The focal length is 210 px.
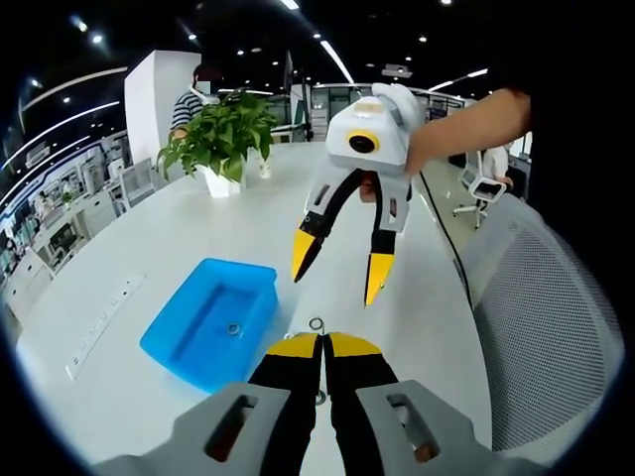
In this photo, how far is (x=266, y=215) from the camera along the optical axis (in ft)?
1.627

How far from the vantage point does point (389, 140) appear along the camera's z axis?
15.0cm

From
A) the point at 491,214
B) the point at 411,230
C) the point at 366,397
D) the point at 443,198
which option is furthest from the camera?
the point at 443,198

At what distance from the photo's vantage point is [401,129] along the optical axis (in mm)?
159

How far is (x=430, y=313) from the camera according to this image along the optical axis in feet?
0.789

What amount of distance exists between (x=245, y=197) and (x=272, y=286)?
441 mm

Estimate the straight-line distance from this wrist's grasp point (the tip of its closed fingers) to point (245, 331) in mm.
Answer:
110

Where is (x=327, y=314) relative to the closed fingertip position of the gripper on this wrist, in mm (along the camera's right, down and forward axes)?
(4, 39, 139)

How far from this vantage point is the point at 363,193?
234mm

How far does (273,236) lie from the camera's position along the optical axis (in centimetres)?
41.6

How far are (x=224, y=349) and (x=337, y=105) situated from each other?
6.285 m

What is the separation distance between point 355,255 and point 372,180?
16.6cm

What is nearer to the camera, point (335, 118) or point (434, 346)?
point (335, 118)

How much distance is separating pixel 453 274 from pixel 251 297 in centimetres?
32.1

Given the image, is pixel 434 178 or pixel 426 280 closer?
pixel 426 280

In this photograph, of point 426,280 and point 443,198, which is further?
point 443,198

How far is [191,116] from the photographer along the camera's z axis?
1046 mm

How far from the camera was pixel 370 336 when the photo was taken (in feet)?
0.733

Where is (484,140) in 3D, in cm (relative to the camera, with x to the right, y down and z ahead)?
(21.6, -13.0, 19.2)

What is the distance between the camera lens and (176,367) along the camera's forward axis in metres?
0.169

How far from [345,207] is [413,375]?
0.406 m

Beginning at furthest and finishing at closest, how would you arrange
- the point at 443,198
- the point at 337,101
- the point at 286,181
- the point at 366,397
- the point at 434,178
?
the point at 337,101
the point at 434,178
the point at 443,198
the point at 286,181
the point at 366,397

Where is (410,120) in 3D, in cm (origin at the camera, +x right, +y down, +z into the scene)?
(7.6, -10.2, 14.9)

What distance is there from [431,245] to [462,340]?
20.9 cm

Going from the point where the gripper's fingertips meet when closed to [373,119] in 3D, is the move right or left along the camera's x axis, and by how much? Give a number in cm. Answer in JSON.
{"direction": "right", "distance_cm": 3.7}

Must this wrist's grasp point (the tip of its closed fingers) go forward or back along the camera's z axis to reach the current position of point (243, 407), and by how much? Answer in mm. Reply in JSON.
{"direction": "back", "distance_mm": 69}

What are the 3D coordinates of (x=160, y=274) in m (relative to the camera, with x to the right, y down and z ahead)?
(-0.314, 0.070, 0.315)
